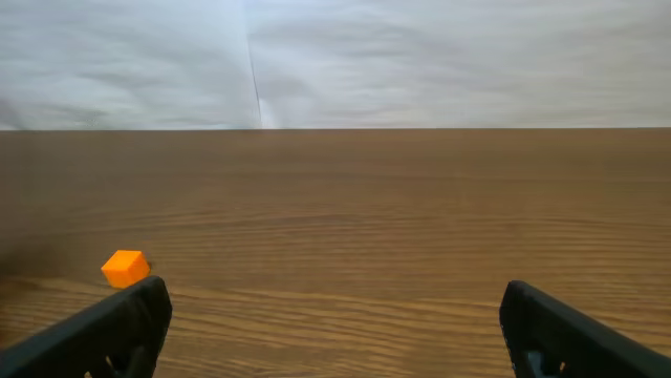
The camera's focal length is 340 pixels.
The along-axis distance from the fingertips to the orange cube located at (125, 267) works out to 0.18 m.
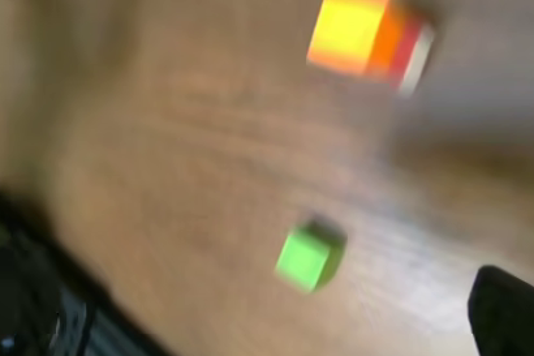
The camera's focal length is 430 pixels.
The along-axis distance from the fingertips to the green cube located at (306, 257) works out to 0.11 m.
